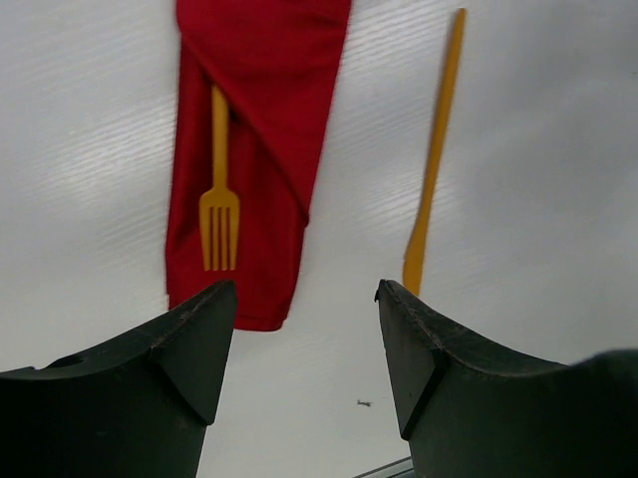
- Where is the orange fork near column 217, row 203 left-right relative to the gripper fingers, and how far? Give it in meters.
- 0.055 m to the left, more or less.
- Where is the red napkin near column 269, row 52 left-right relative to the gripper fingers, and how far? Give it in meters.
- 0.021 m to the left, more or less.
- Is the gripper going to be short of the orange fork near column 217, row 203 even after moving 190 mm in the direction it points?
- No.
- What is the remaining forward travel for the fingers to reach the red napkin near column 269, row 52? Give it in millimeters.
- 121 mm.
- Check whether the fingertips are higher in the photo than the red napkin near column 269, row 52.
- No.
